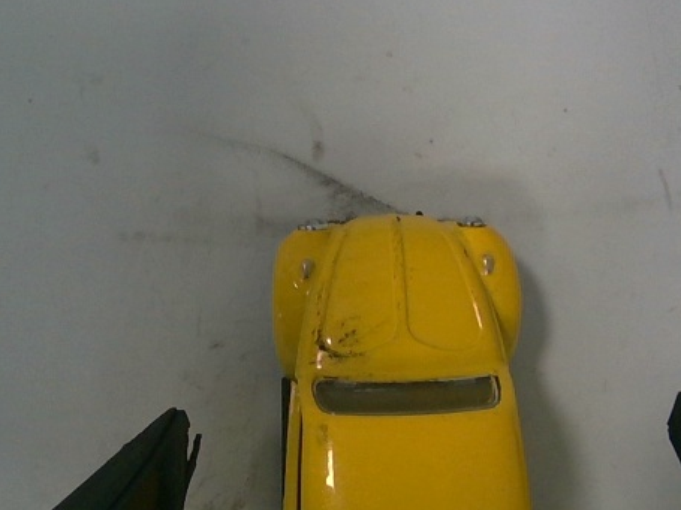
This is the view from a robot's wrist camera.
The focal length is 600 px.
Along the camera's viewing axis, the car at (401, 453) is 9.0cm out.
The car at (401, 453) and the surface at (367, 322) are 2.4cm apart.
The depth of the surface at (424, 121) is 14.6cm.
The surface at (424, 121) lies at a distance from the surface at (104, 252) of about 8.1cm.
